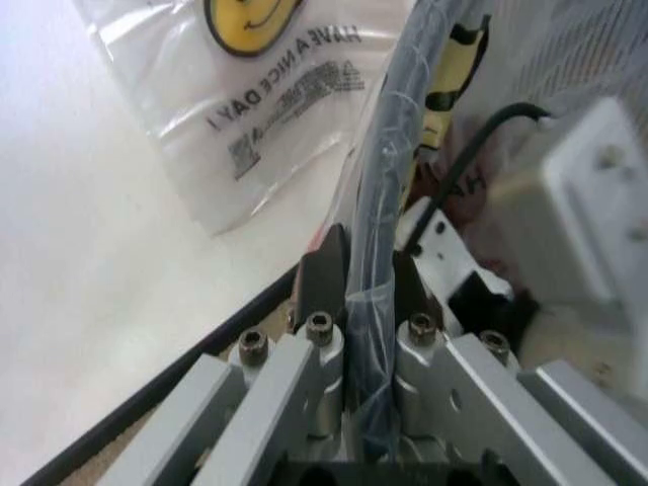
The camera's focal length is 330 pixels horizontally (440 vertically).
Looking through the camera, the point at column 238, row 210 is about 17 inches away.
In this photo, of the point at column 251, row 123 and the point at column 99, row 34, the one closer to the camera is the point at column 99, row 34.
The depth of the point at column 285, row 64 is 15 inches.
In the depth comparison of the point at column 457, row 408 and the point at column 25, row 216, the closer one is the point at column 457, row 408.
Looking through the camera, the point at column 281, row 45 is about 14 inches away.
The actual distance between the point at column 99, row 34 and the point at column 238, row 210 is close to 8 inches.
